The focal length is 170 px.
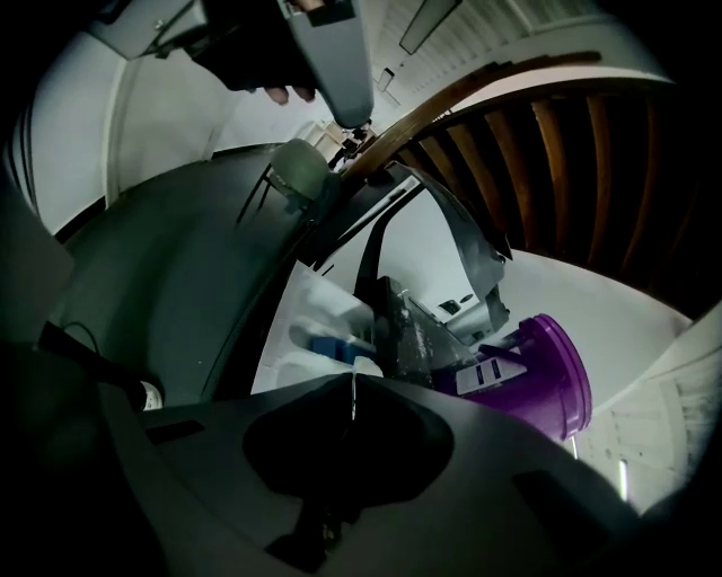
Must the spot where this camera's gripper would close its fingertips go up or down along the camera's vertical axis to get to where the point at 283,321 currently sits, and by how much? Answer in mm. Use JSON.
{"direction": "up", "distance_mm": 27}

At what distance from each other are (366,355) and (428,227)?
39.2 centimetres

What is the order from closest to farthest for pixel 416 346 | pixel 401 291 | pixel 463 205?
pixel 416 346, pixel 401 291, pixel 463 205

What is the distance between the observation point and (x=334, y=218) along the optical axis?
2.569 feet

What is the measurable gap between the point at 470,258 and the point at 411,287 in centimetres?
18.6

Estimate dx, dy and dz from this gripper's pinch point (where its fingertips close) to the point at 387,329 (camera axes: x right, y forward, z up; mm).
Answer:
(41, 83, 12)

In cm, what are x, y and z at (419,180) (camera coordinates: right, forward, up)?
(20.4, 48.6, 37.3)

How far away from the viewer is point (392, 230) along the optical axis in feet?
1.678

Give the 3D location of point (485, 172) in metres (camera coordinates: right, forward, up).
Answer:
(0.920, 0.899, 0.865)

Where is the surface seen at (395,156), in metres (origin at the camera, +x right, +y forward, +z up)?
(0.336, 1.248, 1.214)

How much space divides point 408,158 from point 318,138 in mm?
3299

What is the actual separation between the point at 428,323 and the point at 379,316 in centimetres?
11.9

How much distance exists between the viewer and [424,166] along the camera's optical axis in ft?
4.083

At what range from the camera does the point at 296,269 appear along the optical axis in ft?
0.595

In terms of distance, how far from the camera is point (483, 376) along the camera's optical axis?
156 mm

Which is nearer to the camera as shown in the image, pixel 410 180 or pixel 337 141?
pixel 410 180

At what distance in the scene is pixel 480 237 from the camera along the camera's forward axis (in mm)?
401

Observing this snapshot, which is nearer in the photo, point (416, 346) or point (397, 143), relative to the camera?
point (416, 346)

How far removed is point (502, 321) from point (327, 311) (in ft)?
3.890

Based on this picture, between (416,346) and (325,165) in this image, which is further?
(325,165)

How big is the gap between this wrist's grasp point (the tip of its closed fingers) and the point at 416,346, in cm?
13.2

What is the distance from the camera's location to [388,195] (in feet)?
1.838

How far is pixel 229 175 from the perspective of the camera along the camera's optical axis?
121.8 centimetres

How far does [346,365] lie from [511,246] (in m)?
1.853

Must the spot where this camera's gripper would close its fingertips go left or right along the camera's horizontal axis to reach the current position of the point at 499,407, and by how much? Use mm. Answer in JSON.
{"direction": "right", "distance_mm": 153}

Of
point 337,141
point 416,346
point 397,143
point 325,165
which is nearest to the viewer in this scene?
point 416,346

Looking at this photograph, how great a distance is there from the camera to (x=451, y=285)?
462 millimetres
